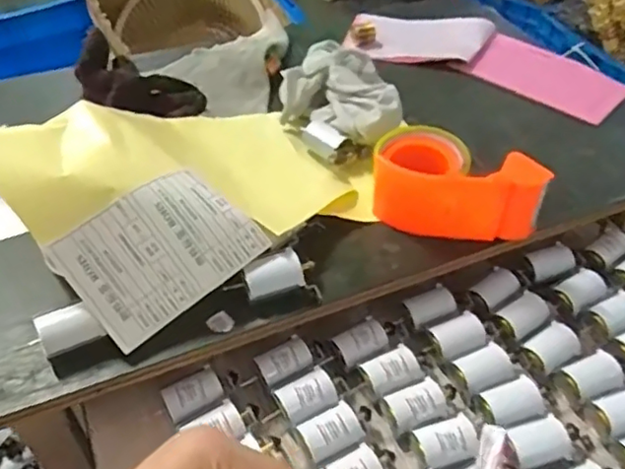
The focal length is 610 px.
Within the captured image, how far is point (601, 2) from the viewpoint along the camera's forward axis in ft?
4.96

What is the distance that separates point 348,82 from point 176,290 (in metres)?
0.31

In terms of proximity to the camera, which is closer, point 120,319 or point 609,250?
point 120,319

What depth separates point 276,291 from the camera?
1.684 ft

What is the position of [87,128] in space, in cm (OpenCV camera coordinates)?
(-19.3, -9.1, 52.7)

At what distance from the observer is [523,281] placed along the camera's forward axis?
2.003ft

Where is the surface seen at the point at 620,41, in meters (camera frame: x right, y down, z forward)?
(0.772, -0.483, 1.538)

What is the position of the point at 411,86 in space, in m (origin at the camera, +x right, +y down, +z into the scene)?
(0.126, -0.189, 0.782)

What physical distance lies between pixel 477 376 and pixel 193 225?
10.89 inches

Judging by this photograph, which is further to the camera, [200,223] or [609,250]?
[609,250]

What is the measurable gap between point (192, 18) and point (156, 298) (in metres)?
0.89

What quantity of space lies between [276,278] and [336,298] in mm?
61

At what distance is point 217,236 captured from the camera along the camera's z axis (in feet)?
1.64

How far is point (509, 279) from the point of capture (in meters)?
0.61

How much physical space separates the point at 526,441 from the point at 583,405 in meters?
0.07

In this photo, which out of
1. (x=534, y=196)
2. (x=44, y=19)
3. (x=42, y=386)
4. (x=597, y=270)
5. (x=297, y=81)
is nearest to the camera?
(x=42, y=386)

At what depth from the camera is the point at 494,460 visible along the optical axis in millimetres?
486

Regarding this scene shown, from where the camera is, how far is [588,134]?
0.68 meters

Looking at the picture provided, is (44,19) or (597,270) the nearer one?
(597,270)

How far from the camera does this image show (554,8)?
169.5 cm

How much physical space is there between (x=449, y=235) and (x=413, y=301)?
2.82 inches

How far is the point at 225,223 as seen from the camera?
0.50 metres

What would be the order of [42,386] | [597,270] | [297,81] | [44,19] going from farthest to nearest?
1. [44,19]
2. [297,81]
3. [597,270]
4. [42,386]
